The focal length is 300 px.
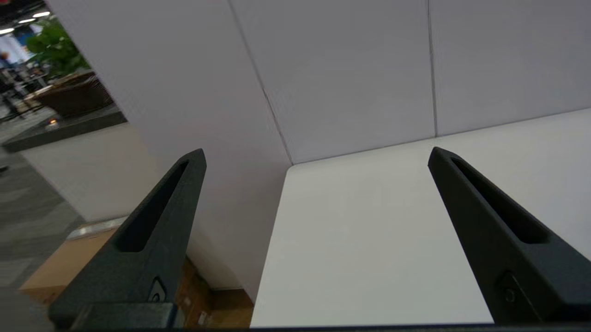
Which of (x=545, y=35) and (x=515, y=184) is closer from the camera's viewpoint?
(x=515, y=184)

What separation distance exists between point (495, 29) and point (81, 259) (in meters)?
1.509

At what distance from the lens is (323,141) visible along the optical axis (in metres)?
0.829

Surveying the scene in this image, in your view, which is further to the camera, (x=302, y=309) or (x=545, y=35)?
(x=545, y=35)

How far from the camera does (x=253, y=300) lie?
1410 millimetres

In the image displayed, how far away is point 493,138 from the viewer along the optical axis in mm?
711

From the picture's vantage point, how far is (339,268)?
545 millimetres

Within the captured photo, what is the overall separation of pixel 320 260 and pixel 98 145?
0.870 m

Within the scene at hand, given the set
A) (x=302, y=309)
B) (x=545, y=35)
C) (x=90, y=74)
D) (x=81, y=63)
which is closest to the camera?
(x=302, y=309)

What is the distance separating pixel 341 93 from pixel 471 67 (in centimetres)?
29.9

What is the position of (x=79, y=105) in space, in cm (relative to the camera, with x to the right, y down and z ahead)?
(-73.3, -21.4, 98.1)

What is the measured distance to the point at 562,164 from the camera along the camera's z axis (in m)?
0.586

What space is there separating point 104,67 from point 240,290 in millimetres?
1122

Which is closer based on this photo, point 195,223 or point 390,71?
point 390,71

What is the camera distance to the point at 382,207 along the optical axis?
637 millimetres

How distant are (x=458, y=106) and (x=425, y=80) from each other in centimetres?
11.2

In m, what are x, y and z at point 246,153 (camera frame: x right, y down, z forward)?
(-0.158, -0.048, 0.882)

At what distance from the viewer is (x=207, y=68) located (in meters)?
0.738

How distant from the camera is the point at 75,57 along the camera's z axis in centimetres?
110.5

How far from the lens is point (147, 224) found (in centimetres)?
8.7

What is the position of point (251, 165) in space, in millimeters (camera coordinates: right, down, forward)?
(-148, -13, 907)

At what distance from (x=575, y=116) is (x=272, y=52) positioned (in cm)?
72.7

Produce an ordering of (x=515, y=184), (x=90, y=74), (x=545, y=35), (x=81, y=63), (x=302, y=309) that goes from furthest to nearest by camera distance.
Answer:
(x=81, y=63), (x=90, y=74), (x=545, y=35), (x=515, y=184), (x=302, y=309)
